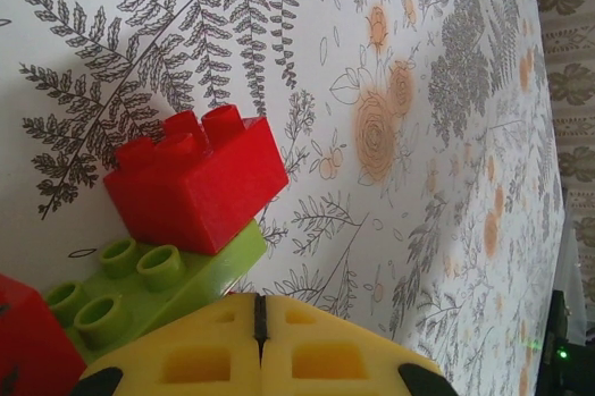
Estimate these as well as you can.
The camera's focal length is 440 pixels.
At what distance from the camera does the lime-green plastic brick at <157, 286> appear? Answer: 89 millimeters
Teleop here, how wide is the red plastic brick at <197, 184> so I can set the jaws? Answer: 44 millimeters
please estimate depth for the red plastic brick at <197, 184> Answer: 91 millimeters
